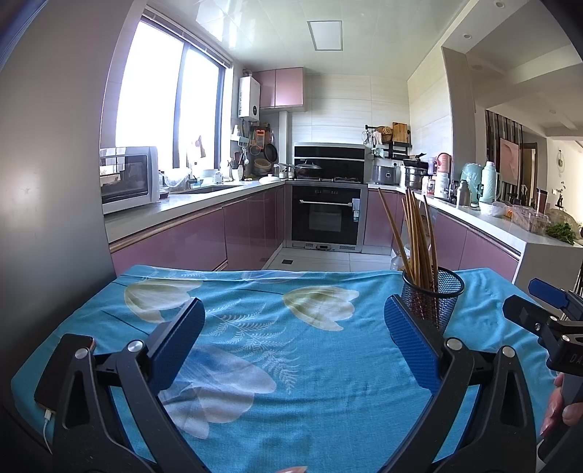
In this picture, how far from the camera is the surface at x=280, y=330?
1.0 feet
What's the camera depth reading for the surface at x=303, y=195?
8.0 feet
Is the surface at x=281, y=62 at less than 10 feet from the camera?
Yes
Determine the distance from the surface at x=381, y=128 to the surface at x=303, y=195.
4.5 feet
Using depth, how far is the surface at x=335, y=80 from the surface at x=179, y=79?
6.6 feet
